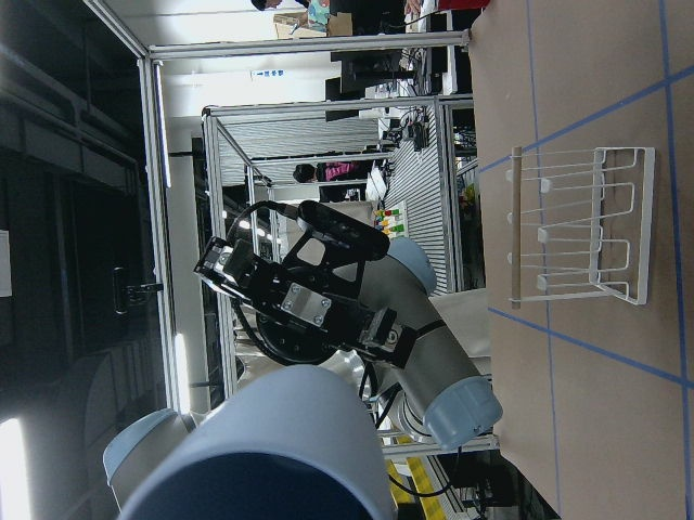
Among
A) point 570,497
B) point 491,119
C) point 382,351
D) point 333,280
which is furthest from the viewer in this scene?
point 491,119

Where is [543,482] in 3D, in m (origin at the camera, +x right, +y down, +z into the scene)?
(0.457, 0.522, 1.160)

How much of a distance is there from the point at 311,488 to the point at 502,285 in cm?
122.4

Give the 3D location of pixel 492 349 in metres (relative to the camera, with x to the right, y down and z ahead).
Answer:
(0.423, 0.265, 1.453)

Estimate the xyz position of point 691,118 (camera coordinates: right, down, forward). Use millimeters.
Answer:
(426, -173, 616)

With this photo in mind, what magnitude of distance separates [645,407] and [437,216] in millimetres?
1458

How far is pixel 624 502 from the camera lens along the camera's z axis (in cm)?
83.2

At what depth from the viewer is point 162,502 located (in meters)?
0.14

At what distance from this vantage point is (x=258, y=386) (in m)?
0.17

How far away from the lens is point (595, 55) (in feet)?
2.66

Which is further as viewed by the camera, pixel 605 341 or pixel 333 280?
pixel 605 341

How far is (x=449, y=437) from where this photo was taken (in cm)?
47.2

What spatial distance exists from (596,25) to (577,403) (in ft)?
2.23

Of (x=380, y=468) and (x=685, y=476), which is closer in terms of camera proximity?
(x=380, y=468)

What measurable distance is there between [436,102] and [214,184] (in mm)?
976

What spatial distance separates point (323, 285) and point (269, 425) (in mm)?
300

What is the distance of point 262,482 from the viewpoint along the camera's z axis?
0.651 ft

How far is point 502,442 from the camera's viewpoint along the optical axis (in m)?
1.43

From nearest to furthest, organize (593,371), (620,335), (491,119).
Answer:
(620,335) < (593,371) < (491,119)

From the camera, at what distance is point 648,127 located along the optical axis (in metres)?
0.70

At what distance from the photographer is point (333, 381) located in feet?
0.60

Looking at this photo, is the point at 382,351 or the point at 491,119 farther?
the point at 491,119

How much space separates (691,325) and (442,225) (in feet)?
4.83
